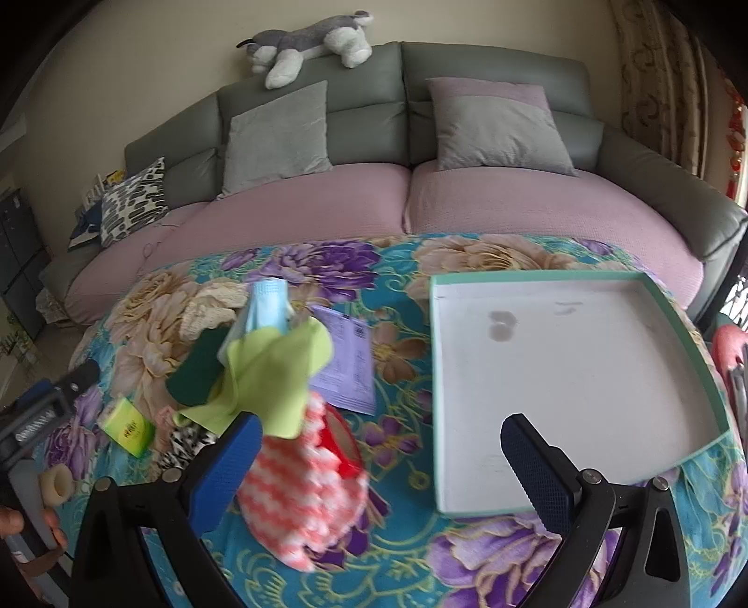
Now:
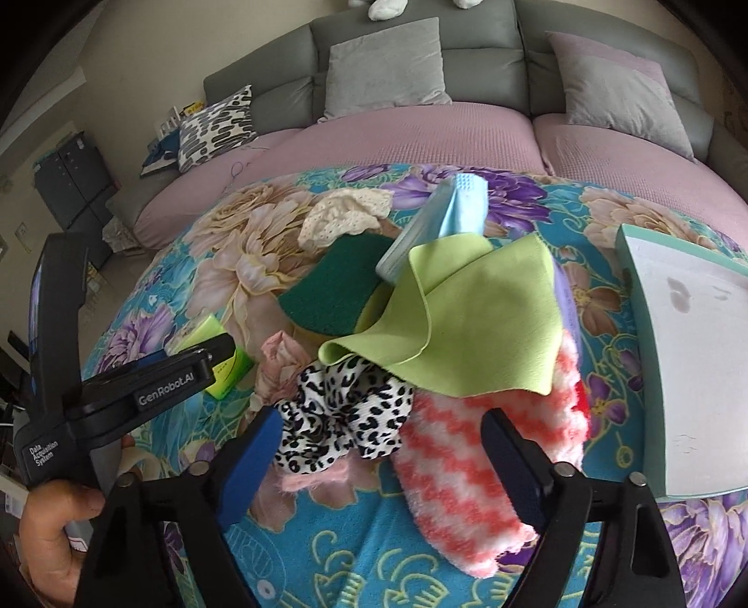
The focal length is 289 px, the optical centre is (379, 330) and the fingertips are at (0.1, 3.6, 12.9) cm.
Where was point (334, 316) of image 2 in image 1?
[195, 393]
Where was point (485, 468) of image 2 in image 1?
[282, 489]
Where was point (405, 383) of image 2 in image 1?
[218, 435]
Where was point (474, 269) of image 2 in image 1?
[267, 354]
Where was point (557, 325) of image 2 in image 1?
[302, 390]
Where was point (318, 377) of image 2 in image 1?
[179, 434]
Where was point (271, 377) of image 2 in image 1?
[163, 438]
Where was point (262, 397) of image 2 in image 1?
[159, 452]
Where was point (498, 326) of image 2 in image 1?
[268, 394]
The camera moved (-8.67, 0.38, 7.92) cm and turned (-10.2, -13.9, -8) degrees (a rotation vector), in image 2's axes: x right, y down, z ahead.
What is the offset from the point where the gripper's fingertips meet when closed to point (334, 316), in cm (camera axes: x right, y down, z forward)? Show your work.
Same point in image 1: (195, 393)
Lens distortion: too large to triangulate
Depth by eye ≈ 18.8 cm
Right of the camera = (x - centre x) * depth / focal length = (334 - 379) * 18.8 / 289 = -2.9 cm
Down from the camera = (y - centre y) * depth / focal length = (316 - 330) * 18.8 / 289 = -0.9 cm
Offset = (right, down, depth) - fingertips = (-2.9, -0.9, 18.8) - (0.1, 3.6, 12.9) = (-3.0, -4.5, 5.9) cm
Would the fingertips close on that exact spot? no
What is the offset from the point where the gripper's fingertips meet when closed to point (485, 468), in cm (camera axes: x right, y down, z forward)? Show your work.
Same point in image 1: (282, 489)
Lens distortion: too large to triangulate
Depth by eye ≈ 12.1 cm
Right of the camera ≈ 5.1 cm
Down from the camera ≈ 6.7 cm
Offset = (right, down, depth) - fingertips = (5.1, 6.7, 12.1) - (0.1, 3.6, 12.9) = (5.0, 3.1, -0.8) cm
Would the fingertips close on that exact spot? no
